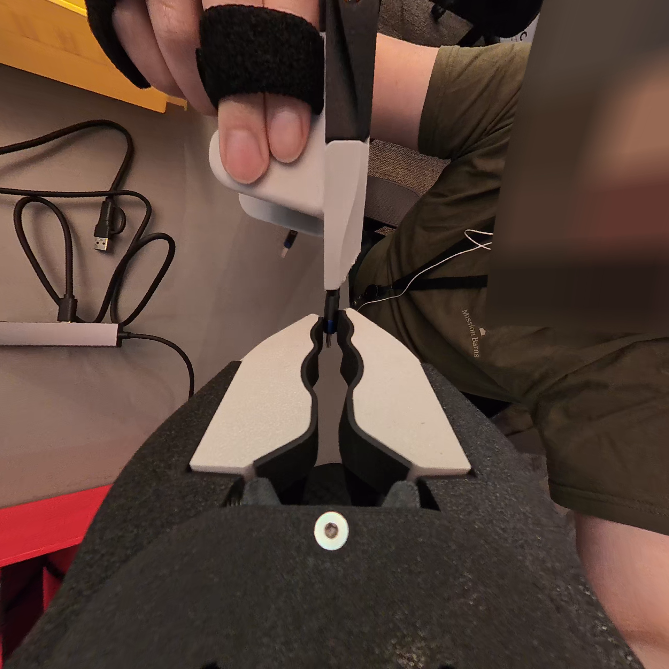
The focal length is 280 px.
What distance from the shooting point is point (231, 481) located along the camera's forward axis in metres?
0.06

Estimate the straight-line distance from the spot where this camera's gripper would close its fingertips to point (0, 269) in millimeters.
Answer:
308

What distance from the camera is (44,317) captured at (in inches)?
10.15

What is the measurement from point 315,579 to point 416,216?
18.64 inches

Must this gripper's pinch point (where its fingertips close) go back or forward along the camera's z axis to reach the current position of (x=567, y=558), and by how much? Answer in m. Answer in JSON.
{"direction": "back", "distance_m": 0.094}

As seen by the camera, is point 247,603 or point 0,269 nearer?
point 247,603

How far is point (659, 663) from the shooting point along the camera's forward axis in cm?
20.3

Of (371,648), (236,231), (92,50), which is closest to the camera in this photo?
(371,648)

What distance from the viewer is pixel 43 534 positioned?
204 mm

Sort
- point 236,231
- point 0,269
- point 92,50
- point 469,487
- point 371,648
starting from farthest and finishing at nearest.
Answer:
point 236,231, point 0,269, point 92,50, point 469,487, point 371,648

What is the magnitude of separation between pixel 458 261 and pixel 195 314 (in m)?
0.34

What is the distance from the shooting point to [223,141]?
97 mm

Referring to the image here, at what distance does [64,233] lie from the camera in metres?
0.25

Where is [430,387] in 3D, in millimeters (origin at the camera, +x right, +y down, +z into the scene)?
(29, 16, 86)

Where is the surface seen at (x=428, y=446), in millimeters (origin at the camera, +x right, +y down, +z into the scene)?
(23, 27, 68)

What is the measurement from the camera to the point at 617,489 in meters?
0.24

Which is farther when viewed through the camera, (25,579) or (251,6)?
(25,579)

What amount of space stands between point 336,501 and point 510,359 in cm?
30.8

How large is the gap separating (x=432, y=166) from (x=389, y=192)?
3.861ft

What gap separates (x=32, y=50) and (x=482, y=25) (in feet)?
1.07

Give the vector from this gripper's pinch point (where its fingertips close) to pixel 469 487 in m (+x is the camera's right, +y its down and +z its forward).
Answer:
(0.030, 0.042, -0.084)

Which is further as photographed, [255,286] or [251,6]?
[255,286]

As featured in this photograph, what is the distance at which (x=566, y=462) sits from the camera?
0.912 feet

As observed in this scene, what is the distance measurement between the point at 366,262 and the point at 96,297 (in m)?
0.43

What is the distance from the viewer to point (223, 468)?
0.206 ft

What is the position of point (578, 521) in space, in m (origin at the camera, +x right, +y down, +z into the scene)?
(0.244, 0.187, 0.280)

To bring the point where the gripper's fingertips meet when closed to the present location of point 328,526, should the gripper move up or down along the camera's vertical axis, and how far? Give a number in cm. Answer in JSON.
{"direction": "down", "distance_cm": 4.4}
